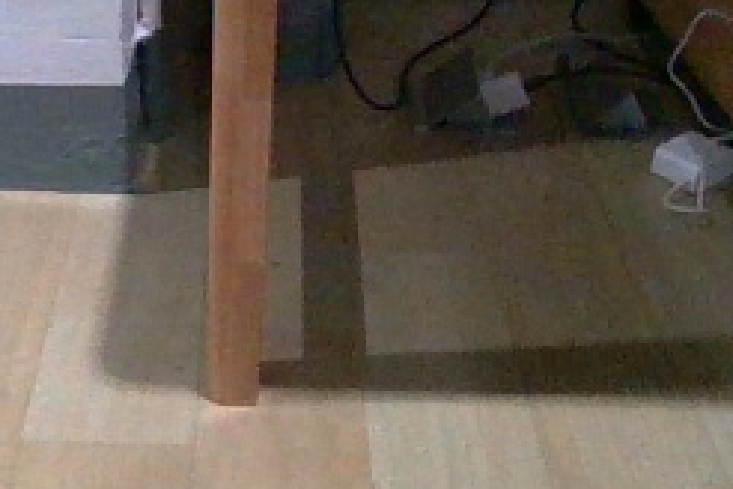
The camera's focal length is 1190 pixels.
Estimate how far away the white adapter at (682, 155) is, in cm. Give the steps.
Real span ≈ 7.0 cm
Opposite edges: (658, 144), (725, 177)
Span in the image = sqrt((725 - 658)^2 + (177 - 144)^2) = 75 px
Distance = focal length * real span / span in the image = 1190 * 7.0 / 75 = 111.1 cm
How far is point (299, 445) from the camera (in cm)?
83.5
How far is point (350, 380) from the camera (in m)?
0.895
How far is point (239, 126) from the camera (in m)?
0.758
